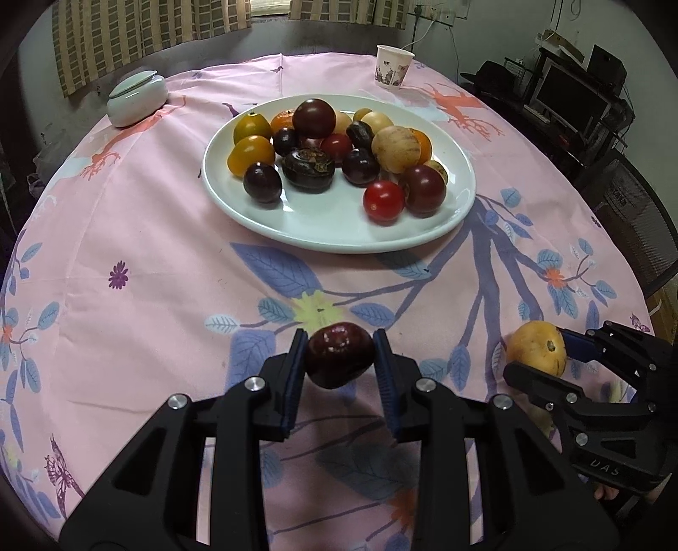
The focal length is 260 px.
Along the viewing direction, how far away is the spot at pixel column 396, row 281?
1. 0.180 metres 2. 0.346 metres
1
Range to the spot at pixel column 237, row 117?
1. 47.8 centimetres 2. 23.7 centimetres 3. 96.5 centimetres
2
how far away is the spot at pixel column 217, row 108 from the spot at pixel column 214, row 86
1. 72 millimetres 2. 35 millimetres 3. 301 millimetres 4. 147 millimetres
4
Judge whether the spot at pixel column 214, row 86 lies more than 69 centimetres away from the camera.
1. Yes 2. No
2
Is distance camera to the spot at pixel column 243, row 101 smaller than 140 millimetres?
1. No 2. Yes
1
